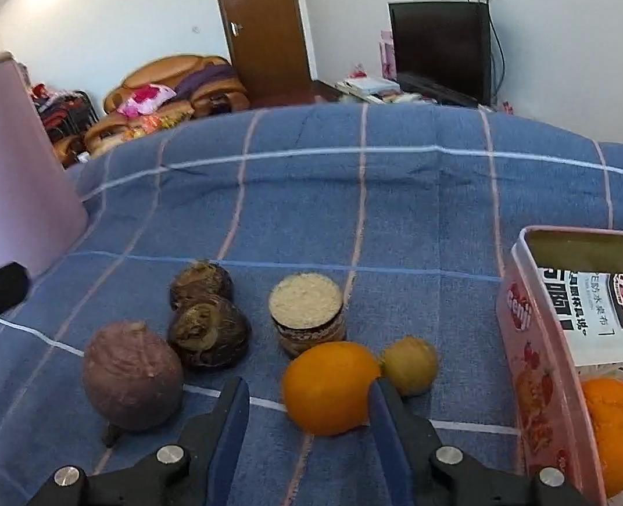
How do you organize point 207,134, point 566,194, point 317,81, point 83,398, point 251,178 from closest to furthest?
point 83,398, point 566,194, point 251,178, point 207,134, point 317,81

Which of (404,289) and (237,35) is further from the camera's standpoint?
(237,35)

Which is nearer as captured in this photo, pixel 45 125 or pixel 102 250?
pixel 102 250

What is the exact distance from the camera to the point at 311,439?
5.09 inches

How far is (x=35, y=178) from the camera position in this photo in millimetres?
255

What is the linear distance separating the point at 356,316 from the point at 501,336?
0.076 meters

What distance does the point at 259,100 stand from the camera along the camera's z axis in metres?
3.802

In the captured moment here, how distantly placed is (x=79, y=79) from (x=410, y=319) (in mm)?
4478

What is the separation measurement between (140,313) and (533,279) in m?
0.212

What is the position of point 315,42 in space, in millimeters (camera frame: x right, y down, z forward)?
(57, -2362, 3497)

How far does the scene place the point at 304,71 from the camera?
390.7 centimetres

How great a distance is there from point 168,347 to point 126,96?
12.447 ft

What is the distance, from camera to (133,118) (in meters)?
2.772

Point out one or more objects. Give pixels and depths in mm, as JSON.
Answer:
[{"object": "counter", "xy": [418, 219], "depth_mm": 218}, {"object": "orange", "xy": [331, 388], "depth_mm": 119}, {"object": "pink tin", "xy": [527, 359], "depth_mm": 121}]

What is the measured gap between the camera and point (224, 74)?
10.091 ft

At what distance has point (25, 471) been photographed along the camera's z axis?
115 millimetres

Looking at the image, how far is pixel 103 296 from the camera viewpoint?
220 millimetres

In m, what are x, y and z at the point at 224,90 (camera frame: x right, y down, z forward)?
(-0.756, -1.450, 2.868)
